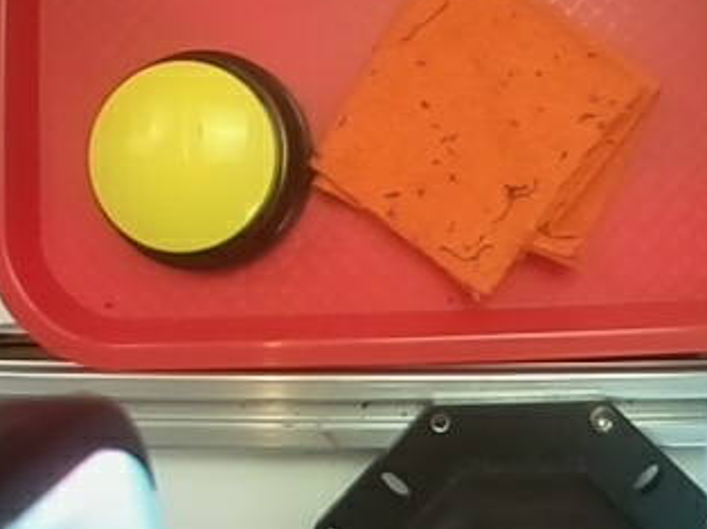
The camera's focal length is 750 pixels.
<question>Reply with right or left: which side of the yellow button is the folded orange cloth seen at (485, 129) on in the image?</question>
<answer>Right.</answer>
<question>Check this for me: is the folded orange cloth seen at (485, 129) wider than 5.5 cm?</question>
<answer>Yes.</answer>
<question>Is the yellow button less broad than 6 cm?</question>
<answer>No.</answer>
